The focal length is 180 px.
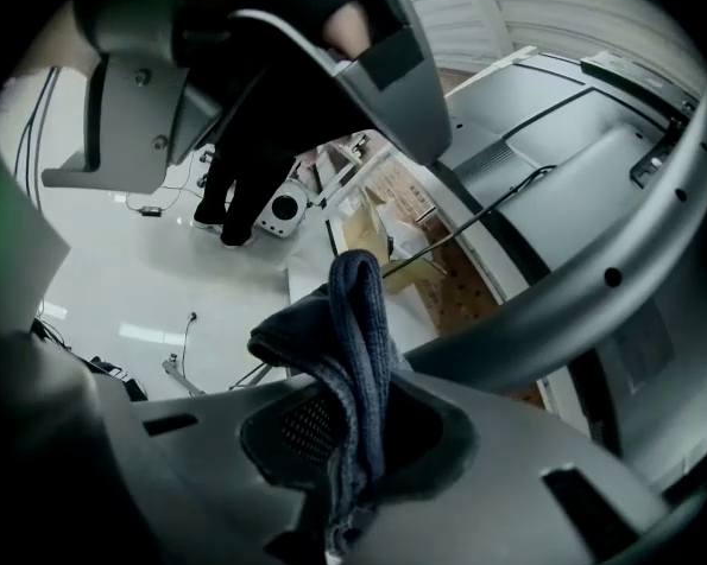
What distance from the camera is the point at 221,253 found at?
1.00m

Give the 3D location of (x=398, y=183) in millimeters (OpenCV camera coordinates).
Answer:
(417, -933, 1525)

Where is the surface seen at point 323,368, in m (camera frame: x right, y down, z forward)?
(-0.013, 0.038, 0.074)

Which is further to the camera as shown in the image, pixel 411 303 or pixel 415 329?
pixel 411 303

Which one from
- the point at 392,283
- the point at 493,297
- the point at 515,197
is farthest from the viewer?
the point at 493,297

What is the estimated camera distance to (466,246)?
958 mm

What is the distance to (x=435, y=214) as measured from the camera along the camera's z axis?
1157 mm

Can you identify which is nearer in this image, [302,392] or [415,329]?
[302,392]

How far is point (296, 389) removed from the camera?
2.71 inches

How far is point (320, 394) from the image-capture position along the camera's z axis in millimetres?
71

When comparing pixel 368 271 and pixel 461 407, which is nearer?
pixel 461 407

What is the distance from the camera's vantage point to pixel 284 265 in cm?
128.0

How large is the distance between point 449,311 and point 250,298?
120.4cm

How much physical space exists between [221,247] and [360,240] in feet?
3.11

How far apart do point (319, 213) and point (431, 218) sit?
153.5cm

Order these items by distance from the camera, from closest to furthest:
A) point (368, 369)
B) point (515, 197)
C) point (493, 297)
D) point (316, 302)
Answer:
point (368, 369)
point (316, 302)
point (515, 197)
point (493, 297)

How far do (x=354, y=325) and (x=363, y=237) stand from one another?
2.111 ft

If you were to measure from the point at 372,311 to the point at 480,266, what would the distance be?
107.8 centimetres

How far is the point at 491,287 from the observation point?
2.702 feet

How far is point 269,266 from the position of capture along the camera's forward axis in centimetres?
119.5

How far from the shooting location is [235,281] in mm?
973

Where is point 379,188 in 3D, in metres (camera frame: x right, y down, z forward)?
(0.261, -0.966, 1.693)

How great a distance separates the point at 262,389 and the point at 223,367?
0.91 m
